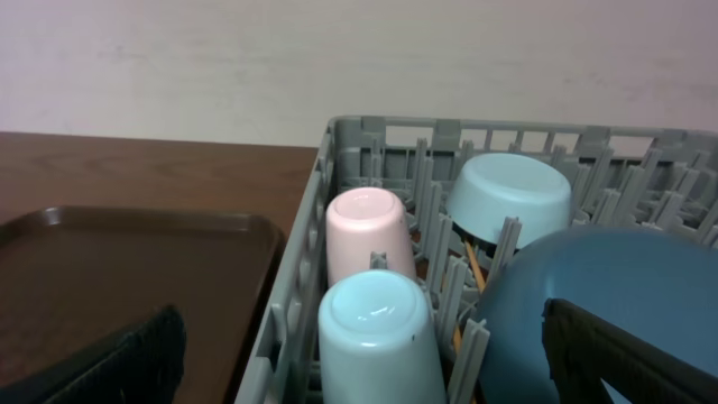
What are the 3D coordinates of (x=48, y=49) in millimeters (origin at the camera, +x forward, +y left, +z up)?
(580, 494, 242)

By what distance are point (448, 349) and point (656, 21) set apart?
20.85 inches

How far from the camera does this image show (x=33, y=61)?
1.942 ft

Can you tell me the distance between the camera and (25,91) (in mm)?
619

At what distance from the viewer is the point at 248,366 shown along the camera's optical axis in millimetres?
159

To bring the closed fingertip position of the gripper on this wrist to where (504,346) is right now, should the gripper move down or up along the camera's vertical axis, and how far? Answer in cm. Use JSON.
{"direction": "down", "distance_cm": 4.1}

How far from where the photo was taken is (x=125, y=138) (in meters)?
0.634

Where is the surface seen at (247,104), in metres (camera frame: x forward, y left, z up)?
(0.596, 0.178, 0.156)

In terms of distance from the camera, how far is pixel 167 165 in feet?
1.803

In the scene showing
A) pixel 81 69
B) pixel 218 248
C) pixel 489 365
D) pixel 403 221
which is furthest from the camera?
pixel 81 69

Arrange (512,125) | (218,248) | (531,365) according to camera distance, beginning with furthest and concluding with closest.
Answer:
1. (512,125)
2. (218,248)
3. (531,365)

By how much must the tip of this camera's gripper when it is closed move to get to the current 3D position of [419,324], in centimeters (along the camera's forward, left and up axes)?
(7.9, -3.0, -2.5)

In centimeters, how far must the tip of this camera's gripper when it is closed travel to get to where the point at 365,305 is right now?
9.1

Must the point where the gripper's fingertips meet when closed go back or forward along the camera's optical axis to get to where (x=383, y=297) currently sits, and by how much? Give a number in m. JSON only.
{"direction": "forward", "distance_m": 0.094}

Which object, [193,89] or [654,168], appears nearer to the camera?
[654,168]

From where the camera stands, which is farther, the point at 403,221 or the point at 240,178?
the point at 240,178

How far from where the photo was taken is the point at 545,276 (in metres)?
0.197

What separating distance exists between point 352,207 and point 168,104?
49.1cm

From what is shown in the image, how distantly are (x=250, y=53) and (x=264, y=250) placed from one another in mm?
333

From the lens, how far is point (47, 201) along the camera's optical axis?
1.498 ft

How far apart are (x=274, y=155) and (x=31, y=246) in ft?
1.056

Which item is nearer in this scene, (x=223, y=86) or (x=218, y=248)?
(x=218, y=248)

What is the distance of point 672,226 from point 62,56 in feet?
2.901

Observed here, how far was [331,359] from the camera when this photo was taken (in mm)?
175

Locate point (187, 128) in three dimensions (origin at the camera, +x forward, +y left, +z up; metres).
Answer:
(0.626, 0.290, 0.124)

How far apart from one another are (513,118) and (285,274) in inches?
19.02

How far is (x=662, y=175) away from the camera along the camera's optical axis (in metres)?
0.442
